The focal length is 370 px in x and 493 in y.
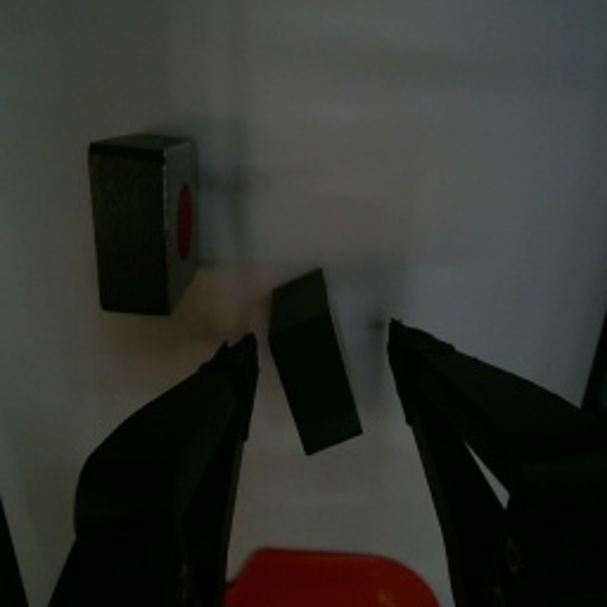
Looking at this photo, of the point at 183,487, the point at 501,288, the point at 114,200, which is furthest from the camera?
the point at 501,288

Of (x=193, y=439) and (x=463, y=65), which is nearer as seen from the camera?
(x=193, y=439)

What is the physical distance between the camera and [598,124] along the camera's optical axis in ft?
0.459

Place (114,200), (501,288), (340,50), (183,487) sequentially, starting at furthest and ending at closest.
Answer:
(501,288), (340,50), (114,200), (183,487)

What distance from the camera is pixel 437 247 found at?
150mm

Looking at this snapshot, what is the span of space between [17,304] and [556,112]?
0.712 ft

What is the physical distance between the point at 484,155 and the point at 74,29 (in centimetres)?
15.1

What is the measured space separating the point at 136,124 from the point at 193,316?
58mm

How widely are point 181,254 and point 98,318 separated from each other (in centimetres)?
5.4

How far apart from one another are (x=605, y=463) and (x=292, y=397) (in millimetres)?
83

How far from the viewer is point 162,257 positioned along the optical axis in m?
0.110

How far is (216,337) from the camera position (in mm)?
155

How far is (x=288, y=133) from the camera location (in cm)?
13.6

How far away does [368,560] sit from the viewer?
18.8 cm

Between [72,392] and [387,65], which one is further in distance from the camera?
[72,392]

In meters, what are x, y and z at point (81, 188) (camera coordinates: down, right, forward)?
(-0.033, -0.083, 0.138)

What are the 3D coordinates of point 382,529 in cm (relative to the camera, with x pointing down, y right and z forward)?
(8.4, 4.0, 18.4)

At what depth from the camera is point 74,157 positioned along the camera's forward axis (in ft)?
0.445

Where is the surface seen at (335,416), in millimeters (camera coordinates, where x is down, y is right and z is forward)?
(29, 11, 129)

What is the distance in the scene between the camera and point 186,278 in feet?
0.427

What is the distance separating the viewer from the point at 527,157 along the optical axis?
14.2cm

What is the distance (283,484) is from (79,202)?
0.124 m
